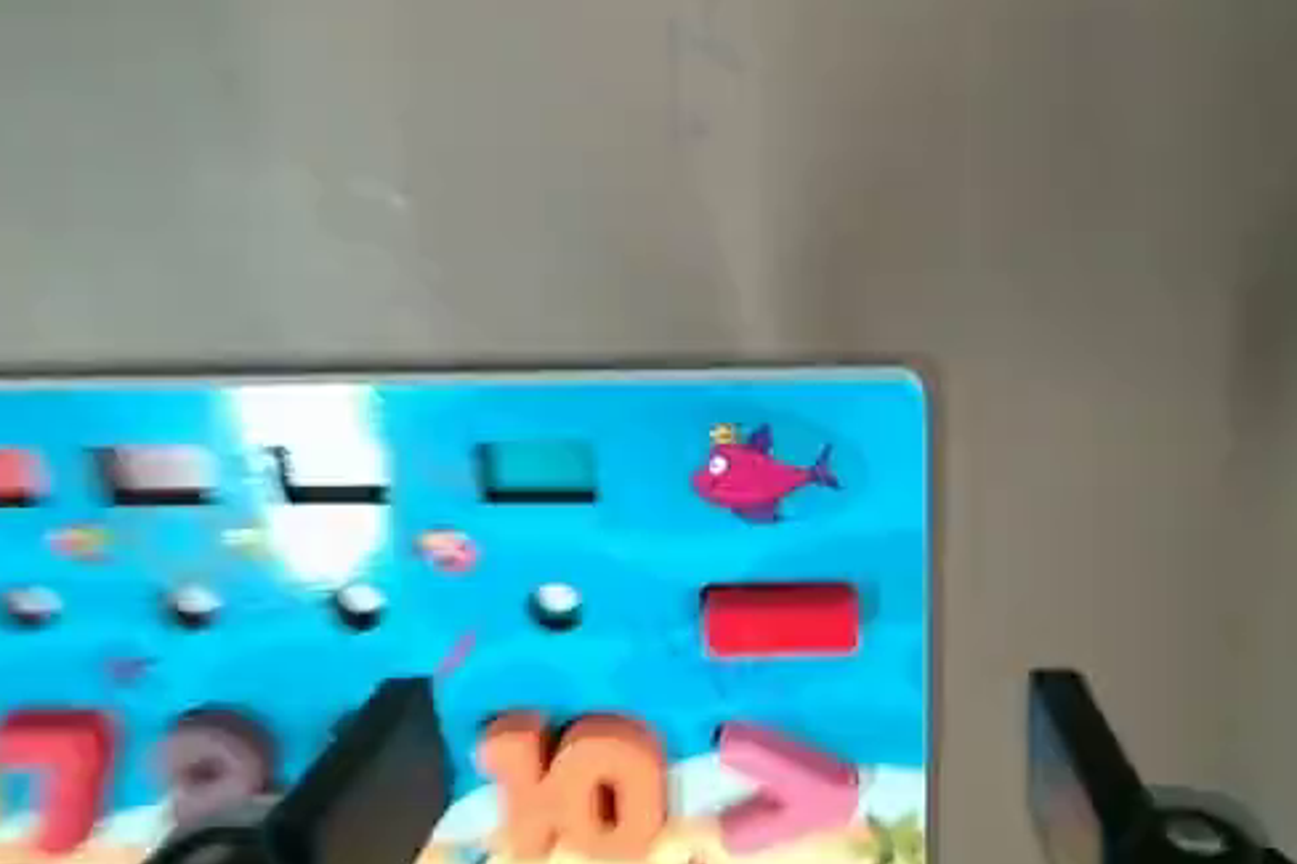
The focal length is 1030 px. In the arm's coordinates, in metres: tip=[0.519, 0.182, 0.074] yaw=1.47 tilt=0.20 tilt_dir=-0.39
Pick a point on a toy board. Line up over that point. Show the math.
Toy board: pixel (649, 580)
Going straight down, the gripper lands at: (777, 476)
Error right in the picture ≈ -0.030 m
Error up in the picture ≈ -0.026 m
Picture right, in the arm's axes = (cos(yaw), sin(yaw)) = (cos(1.47), sin(1.47)) = (0.101, 0.995)
Picture up, in the arm's axes = (-sin(yaw), cos(yaw)) = (-0.995, 0.101)
Move = error right × picture right + error up × picture up = -0.030 × (0.101, 0.995) + (-0.026) × (-0.995, 0.101) = (0.023, -0.032) m
Goal = tip + move = (0.519, 0.182) + (0.023, -0.032) = (0.542, 0.150) m
Length of the move = √(0.023² + (-0.032)²) = 0.039 m
Lined up before the move (within 0.02 m)? 0.039 ≥ 0.02, so no
